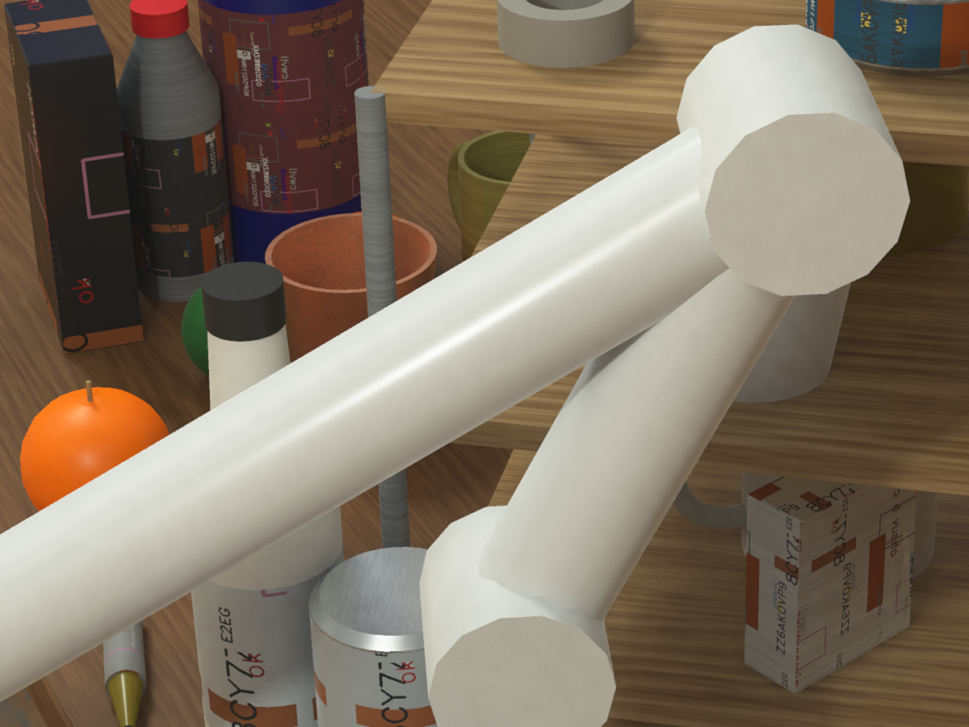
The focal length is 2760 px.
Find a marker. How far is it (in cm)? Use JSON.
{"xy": [125, 673], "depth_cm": 116.5}
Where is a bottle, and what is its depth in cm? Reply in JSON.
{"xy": [173, 155], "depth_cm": 144.1}
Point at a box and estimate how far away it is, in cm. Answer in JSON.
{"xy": [824, 575], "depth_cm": 112.6}
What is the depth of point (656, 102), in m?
1.001
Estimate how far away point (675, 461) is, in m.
0.884
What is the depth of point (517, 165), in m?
1.459
